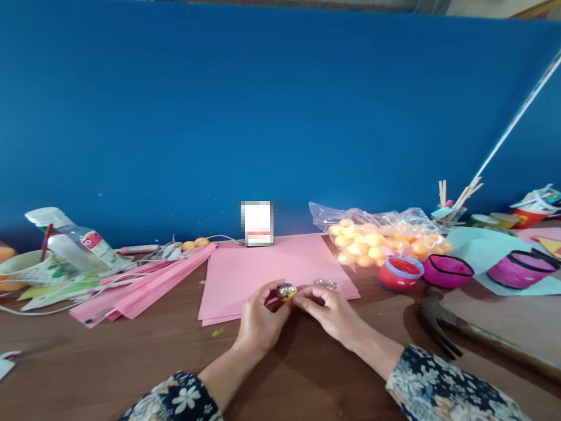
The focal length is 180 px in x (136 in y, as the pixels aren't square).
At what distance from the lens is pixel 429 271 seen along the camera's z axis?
375 mm

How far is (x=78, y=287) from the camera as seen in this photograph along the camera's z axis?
1.221 ft

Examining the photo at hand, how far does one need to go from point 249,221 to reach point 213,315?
0.843 ft

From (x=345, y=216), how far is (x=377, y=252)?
130 mm

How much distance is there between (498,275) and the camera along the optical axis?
38.6 centimetres

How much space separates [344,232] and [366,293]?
18.0 cm

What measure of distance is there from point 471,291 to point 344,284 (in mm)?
253

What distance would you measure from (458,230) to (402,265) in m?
0.309

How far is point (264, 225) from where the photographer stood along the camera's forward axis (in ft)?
1.623

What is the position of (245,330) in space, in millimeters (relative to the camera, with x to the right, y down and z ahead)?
(-50, 229, 258)

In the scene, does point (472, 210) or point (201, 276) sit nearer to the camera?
point (201, 276)

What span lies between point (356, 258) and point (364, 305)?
12.1 cm

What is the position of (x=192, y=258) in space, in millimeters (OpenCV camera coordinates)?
(-205, 151, 422)

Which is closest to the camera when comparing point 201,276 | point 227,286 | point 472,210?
point 227,286

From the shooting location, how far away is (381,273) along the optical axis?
1.255 ft

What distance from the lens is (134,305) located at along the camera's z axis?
0.318m

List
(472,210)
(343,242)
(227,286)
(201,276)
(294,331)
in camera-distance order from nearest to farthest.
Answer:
(294,331), (227,286), (201,276), (343,242), (472,210)

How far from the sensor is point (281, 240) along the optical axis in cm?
53.6

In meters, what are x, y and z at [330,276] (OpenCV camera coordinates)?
(0.109, 0.196, 0.404)

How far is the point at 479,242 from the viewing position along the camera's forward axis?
467mm

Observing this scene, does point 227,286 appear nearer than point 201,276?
Yes

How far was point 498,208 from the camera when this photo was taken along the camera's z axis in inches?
23.72

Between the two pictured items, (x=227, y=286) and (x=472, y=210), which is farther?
(x=472, y=210)
